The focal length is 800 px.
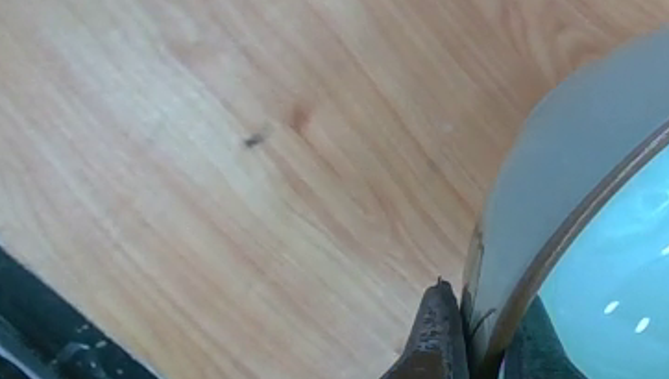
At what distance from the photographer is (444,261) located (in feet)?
0.86

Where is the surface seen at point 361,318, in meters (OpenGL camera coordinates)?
(0.010, -0.042, -0.262)

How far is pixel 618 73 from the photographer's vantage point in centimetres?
12.4

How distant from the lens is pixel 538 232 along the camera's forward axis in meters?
0.11

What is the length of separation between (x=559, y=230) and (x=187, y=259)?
0.17m

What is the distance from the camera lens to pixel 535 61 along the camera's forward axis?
0.26 meters

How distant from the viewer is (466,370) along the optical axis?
0.10 metres

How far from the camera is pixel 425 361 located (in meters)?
0.10

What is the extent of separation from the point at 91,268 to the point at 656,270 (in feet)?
0.55

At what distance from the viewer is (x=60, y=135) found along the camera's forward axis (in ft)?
0.82

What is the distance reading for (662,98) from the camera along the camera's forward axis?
0.345 feet

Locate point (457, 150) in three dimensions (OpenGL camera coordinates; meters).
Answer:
(0.040, 0.013, -0.257)

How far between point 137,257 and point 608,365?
0.15 m

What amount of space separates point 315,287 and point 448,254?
0.04 m

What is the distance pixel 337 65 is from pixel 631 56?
13.4 centimetres

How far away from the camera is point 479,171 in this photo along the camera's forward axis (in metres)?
0.26

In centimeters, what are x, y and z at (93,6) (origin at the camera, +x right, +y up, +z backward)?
(-6.6, 5.2, -24.6)
